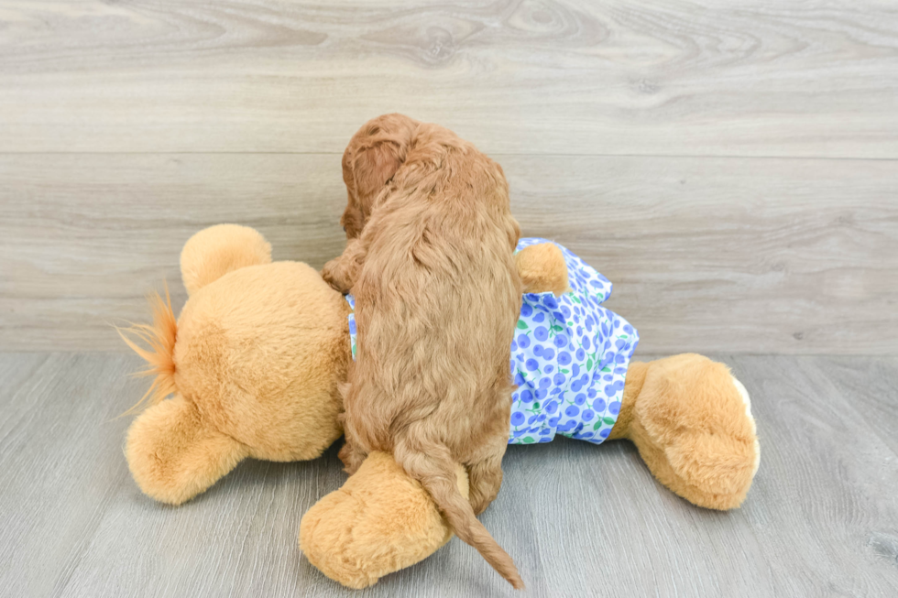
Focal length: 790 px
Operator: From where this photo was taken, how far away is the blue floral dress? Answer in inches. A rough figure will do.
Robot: Looks like 24 inches.
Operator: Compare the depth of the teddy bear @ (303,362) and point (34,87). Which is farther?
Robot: That would be point (34,87).
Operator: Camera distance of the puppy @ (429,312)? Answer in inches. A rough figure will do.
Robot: The depth is 20 inches.
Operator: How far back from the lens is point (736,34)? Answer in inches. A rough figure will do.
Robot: The depth is 28 inches.
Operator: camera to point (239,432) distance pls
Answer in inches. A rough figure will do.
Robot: About 23 inches from the camera.
